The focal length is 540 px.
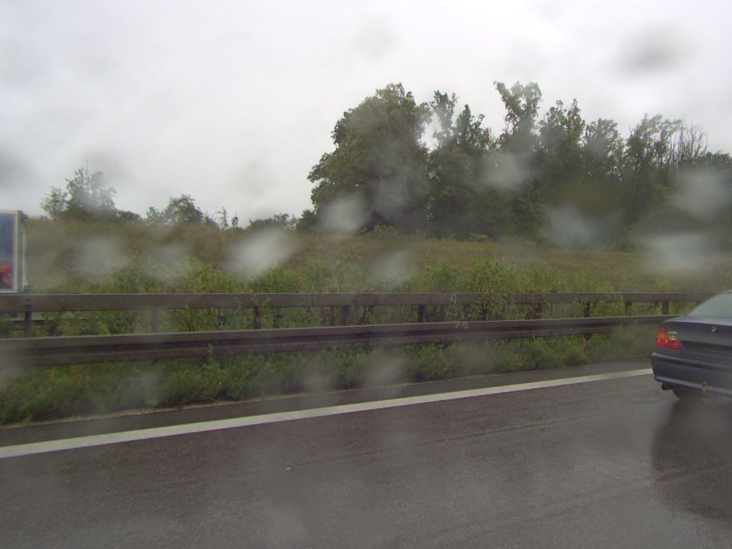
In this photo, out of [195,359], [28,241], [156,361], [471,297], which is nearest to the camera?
[156,361]

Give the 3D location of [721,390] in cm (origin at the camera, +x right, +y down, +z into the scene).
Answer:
(347, 108, 534)

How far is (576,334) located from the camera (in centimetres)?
1006

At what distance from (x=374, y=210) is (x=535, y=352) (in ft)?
170

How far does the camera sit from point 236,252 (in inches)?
1391

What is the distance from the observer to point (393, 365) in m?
7.71

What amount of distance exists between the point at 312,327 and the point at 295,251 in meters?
31.1

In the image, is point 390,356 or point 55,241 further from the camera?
point 55,241

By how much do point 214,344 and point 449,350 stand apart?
11.3ft

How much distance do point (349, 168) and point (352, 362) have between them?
4937cm

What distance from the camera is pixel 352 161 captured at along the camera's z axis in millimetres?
55617

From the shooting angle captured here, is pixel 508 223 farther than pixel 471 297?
Yes

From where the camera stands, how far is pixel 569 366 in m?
8.88

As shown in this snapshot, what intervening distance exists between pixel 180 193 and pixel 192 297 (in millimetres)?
55213

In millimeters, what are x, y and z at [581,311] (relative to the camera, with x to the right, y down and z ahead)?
(4178, 691, 10609)

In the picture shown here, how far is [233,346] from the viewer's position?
676cm

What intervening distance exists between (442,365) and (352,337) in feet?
4.75

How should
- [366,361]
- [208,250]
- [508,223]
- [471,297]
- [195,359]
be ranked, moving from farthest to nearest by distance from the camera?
[508,223] > [208,250] > [471,297] > [366,361] > [195,359]

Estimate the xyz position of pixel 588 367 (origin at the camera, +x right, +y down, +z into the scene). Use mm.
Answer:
(4016, 1620, 9873)

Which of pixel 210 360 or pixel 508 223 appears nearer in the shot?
pixel 210 360

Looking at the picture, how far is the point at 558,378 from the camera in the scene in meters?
7.84

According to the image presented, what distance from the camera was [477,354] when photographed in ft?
27.9

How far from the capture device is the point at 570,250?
55635 millimetres
